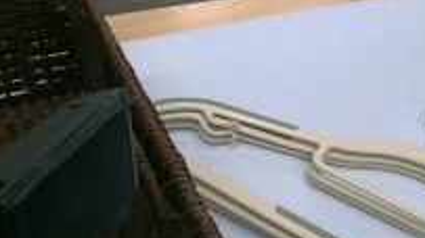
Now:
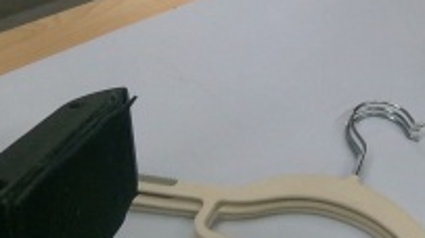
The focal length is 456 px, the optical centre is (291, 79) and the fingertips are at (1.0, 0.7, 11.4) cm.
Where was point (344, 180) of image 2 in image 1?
out of view
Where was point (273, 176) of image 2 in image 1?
[372, 139]
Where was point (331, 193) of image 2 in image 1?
[421, 157]
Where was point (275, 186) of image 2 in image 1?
[376, 145]
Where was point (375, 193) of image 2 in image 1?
out of view
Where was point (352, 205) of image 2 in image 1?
out of view
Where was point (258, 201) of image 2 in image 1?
[362, 153]
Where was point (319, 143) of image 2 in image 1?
[406, 126]
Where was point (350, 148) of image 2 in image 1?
out of view
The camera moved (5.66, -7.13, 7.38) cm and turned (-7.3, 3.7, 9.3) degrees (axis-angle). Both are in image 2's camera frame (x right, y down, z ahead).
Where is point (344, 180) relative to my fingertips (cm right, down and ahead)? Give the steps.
In image 1: out of view, so can't triangulate
Depth ~ 29.8 cm
Right of the camera = (x - centre x) * depth / focal length = (344 - 291) * 29.8 / 456 = 3.5 cm
Down from the camera = (y - centre y) * depth / focal length = (180 - 79) * 29.8 / 456 = 6.6 cm
From the fingertips = (right, down, depth) - fingertips = (3.5, 6.6, 29.8) - (1.0, 0.7, 11.4) = (2.5, 5.9, 18.4) cm
If I closed now, would that point be between the fingertips? no
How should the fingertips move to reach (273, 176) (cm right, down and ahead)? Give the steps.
In image 1: (372, 139)
Lens distortion: small
Without the rotation = (372, 139) rotated by (7.3, -3.7, -9.3) degrees = (345, 69)
Shift in y = 69 - 176 = -107 px
Pixels from centre = 69 - 79 = -10 px
Depth = (focal length * move down - pixels from centre * move ahead) / shift = (456 * (-7.13) - (-10) * 7.38) / (-107) = (-3251.28 - (-73.8)) / (-107) = -3177.48 / (-107) = 29.7 cm
Right of the camera = (x - centre x) * depth / focal length = (273 - 291) * 29.7 / 456 = -1.2 cm
Down from the camera = (y - centre y) * depth / focal length = (176 - 79) * 29.7 / 456 = 6.3 cm
From the fingertips = (right, down, depth) - fingertips = (-1.2, 6.3, 29.7) - (1.0, 0.7, 11.4) = (-2.2, 5.6, 18.3) cm
If I closed now, would that point be between the fingertips? no
